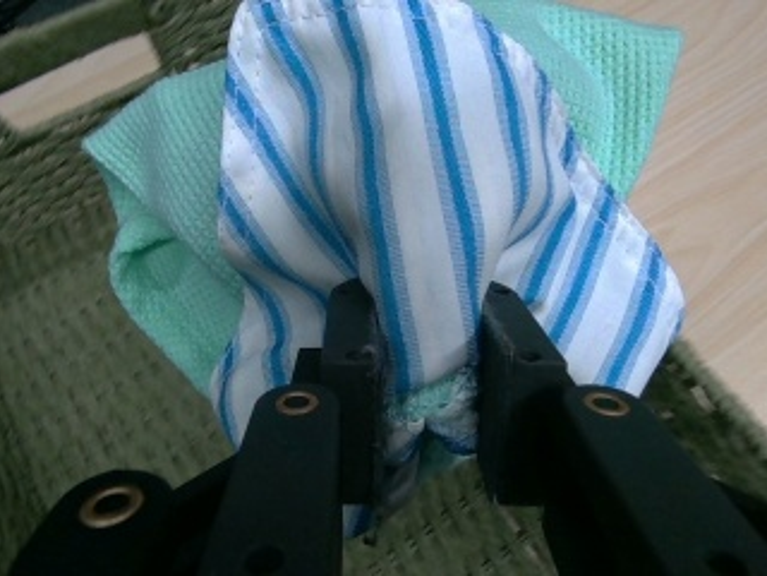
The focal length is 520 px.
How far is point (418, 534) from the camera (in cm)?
25.2
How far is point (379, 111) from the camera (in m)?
0.09
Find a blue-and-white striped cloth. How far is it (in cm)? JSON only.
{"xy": [413, 183], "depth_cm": 8.6}
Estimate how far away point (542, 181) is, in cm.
9.6
